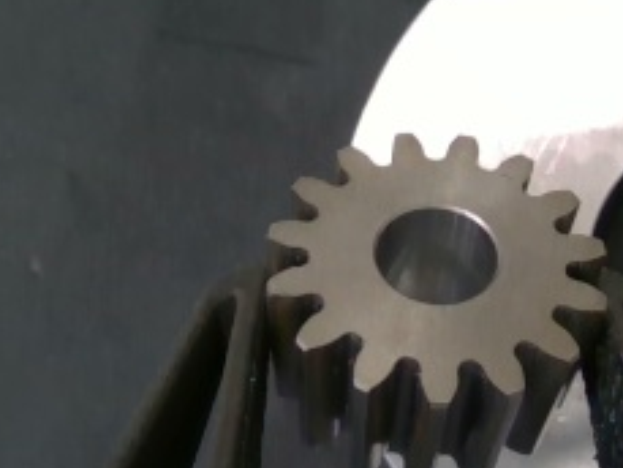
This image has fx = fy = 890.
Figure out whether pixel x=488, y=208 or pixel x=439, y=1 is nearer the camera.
Of pixel x=439, y=1 and pixel x=488, y=208, the lower depth value goes to pixel x=488, y=208.
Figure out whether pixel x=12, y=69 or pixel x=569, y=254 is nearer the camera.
Of pixel x=569, y=254 and pixel x=12, y=69, the lower depth value goes to pixel x=569, y=254.
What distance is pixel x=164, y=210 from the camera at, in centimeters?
The photo places pixel x=164, y=210 at a depth of 16.8 centimeters.
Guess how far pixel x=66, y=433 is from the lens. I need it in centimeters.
The camera is separated from pixel x=66, y=433 by 17.2 centimeters.
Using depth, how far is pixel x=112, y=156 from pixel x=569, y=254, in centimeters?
The straight-line distance between pixel x=112, y=156 and pixel x=569, y=254 is 9.2 centimeters.
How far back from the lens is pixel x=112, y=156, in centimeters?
In camera coordinates, pixel x=112, y=156 has a depth of 17.0 centimeters.
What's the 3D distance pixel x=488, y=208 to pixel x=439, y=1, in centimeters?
The distance from pixel x=488, y=208 to pixel x=439, y=1 is 4.9 centimeters.
